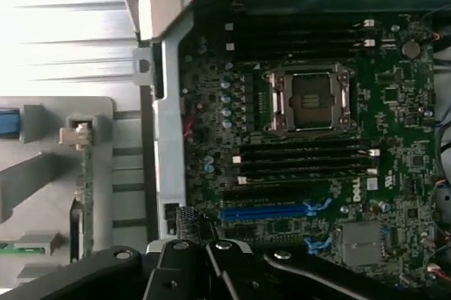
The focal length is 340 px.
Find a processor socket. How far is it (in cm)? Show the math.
Position in the image: (309, 92)
Endpoints: (272, 101), (349, 97)
Size in the image = √((349 - 272)² + (101 - 97)²) = 77 px
Physical size ≈ 8.4 cm
Distance = focal length · physical size / size in the image = 340 · 8.4 / 77 = 37.1 cm
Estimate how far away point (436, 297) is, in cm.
36.8
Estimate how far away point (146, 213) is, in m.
0.378
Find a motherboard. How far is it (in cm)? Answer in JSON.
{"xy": [309, 110], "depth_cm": 36.4}
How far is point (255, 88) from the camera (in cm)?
36.2
